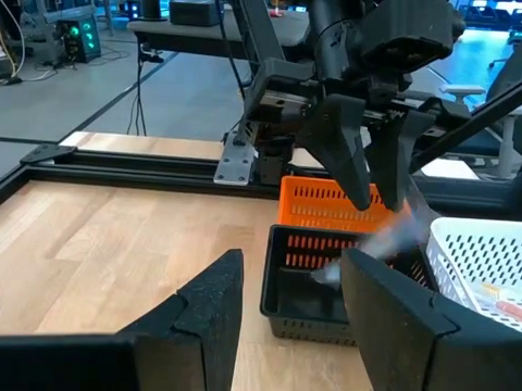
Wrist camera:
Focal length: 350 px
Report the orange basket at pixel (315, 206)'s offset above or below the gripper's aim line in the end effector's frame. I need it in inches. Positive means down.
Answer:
4.4
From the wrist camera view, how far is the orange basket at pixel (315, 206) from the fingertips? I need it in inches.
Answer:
14.1
